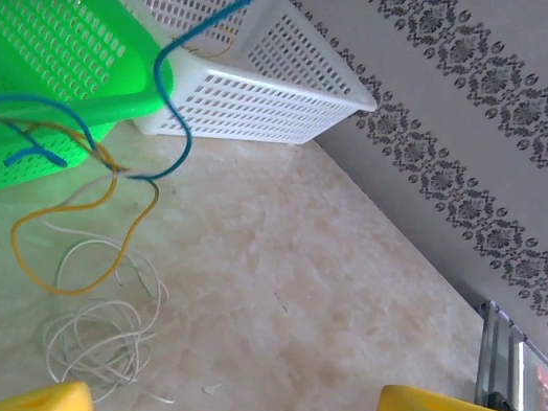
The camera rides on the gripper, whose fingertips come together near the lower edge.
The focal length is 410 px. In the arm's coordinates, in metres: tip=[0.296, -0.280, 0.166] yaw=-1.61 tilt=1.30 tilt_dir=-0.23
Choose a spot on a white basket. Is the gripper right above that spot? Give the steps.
White basket: pixel (249, 84)
Spot straight below the gripper: below the picture
Gap right in the picture ≈ 0.039 m
Gap up in the picture ≈ 0.302 m
Picture right, in the arm's axes = (cos(yaw), sin(yaw)) = (cos(-1.61), sin(-1.61)) = (-0.039, -0.999)
Picture up, in the arm's axes = (-sin(yaw), cos(yaw)) = (0.999, -0.039)
Move = gap right × picture right + gap up × picture up = 0.039 × (-0.039, -0.999) + 0.302 × (0.999, -0.039) = (0.300, -0.051) m
Goal = tip + move = (0.296, -0.280) + (0.300, -0.051) = (0.596, -0.331) m
Length of the move = √(0.300² + (-0.051)²) = 0.304 m
Lined up (within 0.02 m)? 0.304 ≥ 0.02, so no
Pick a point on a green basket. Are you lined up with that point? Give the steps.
Green basket: pixel (8, 84)
Spot straight below the gripper: below the picture
Gap right in the picture ≈ -0.127 m
Gap up in the picture ≈ 0.280 m
Picture right, in the arm's axes = (cos(yaw), sin(yaw)) = (cos(-1.61), sin(-1.61)) = (-0.039, -0.999)
Picture up, in the arm's axes = (-sin(yaw), cos(yaw)) = (0.999, -0.039)
Move = gap right × picture right + gap up × picture up = -0.127 × (-0.039, -0.999) + 0.280 × (0.999, -0.039) = (0.285, 0.116) m
Goal = tip + move = (0.296, -0.280) + (0.285, 0.116) = (0.581, -0.164) m
Length of the move = √(0.285² + 0.116²) = 0.308 m
Lined up (within 0.02 m)? 0.308 ≥ 0.02, so no
